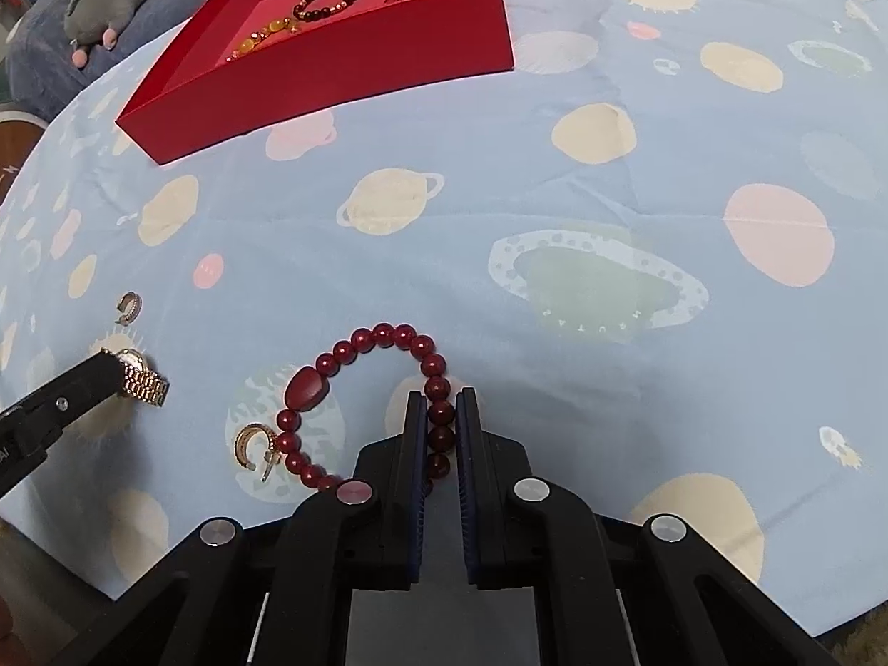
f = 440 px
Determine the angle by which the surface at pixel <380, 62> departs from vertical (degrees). 1
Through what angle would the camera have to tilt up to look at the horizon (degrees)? 64
